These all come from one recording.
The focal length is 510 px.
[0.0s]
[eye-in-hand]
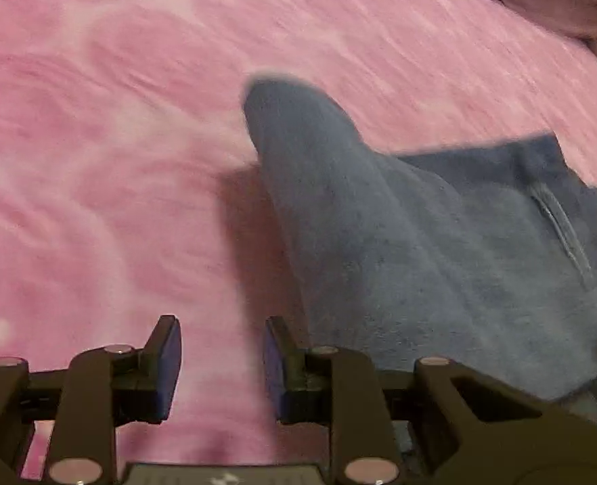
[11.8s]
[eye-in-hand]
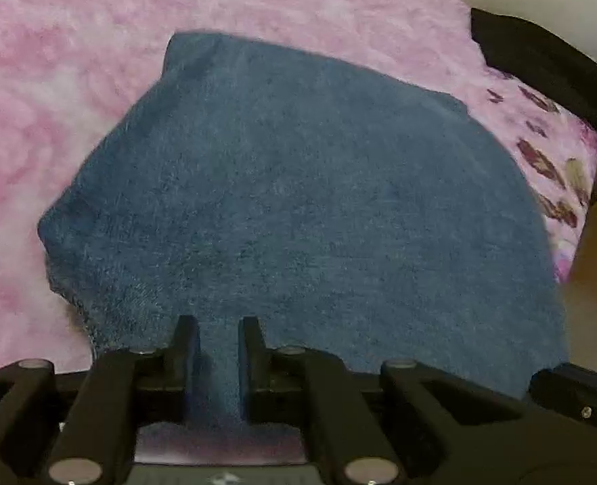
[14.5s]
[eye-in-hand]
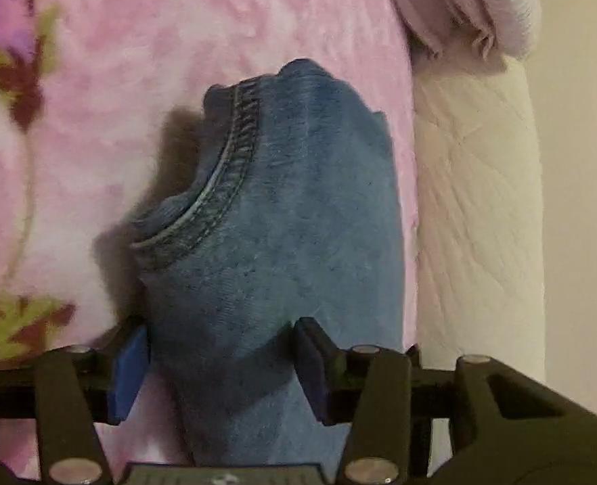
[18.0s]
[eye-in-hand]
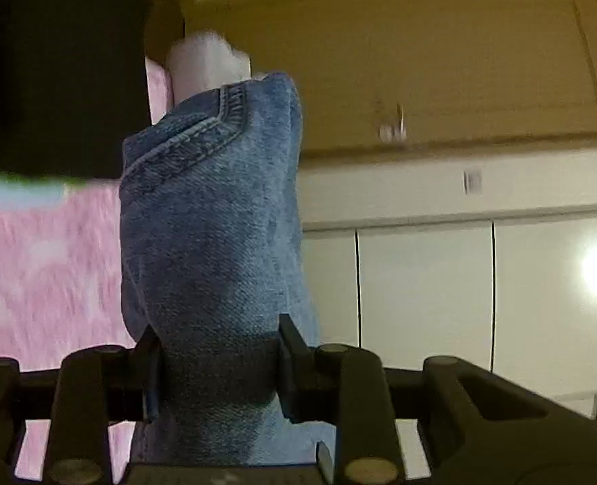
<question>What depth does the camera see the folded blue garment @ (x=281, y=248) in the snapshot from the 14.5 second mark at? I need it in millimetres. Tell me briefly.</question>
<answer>166 millimeters from the camera.</answer>
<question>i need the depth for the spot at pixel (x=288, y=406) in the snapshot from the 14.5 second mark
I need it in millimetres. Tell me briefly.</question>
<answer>Close to 163 millimeters.</answer>
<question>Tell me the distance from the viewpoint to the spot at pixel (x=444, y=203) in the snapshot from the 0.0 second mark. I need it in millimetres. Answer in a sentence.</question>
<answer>The depth is 313 millimeters.</answer>
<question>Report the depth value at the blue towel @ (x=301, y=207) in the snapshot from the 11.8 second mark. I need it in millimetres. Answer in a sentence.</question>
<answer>It's about 221 millimeters away.</answer>
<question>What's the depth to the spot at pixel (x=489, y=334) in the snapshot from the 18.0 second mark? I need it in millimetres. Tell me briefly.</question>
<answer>About 2138 millimeters.</answer>
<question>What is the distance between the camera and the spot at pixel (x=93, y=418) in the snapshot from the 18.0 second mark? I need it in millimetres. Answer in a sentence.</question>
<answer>Its depth is about 71 millimeters.</answer>
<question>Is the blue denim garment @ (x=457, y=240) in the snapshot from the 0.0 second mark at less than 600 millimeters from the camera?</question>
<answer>Yes</answer>
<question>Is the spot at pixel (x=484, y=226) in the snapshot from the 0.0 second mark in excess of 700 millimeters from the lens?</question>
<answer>No</answer>
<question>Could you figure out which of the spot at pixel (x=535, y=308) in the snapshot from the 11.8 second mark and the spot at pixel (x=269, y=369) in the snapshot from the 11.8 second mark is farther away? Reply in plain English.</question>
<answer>The spot at pixel (x=535, y=308) in the snapshot from the 11.8 second mark, by depth.</answer>
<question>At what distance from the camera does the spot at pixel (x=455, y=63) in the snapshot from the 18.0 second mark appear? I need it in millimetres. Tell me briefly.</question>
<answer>1982 millimeters.</answer>
